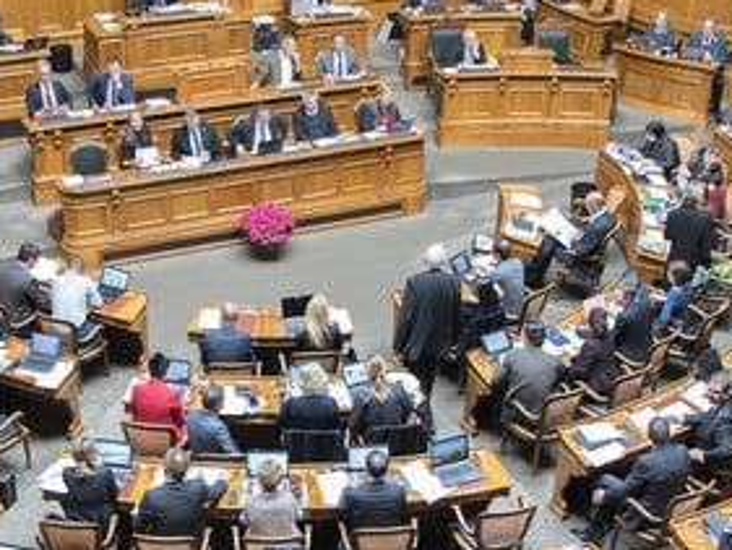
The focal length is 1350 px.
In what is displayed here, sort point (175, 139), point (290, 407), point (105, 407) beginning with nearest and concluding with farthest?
point (290, 407)
point (105, 407)
point (175, 139)

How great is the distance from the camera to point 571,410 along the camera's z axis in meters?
11.8

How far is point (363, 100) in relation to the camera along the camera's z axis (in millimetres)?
17784

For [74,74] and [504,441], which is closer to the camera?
[504,441]

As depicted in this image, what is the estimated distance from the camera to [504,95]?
62.2ft

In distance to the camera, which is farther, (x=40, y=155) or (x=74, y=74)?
(x=74, y=74)

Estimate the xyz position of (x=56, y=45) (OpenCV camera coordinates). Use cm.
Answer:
(-451, -332, 1971)

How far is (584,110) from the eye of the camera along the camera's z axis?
19017 millimetres

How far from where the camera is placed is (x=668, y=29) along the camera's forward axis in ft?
65.5

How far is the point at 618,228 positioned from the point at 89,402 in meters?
6.56

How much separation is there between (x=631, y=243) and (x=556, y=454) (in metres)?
3.90

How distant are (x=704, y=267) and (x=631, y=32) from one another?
7.97m

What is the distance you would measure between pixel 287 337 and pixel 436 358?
1.42 metres

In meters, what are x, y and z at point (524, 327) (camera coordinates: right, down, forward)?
(1.50, 0.50, 12.99)

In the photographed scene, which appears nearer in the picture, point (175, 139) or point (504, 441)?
point (504, 441)

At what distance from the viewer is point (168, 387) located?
10.9 meters

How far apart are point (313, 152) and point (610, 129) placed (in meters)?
5.12

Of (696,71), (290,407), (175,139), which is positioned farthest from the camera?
(696,71)

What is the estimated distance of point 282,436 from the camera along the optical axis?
34.9 ft

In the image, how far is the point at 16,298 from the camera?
1278 centimetres

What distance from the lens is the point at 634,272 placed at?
14.4m

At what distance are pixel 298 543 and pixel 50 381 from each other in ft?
10.8

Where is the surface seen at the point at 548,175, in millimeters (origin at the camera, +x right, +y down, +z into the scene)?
(2383, -1281, 18311)
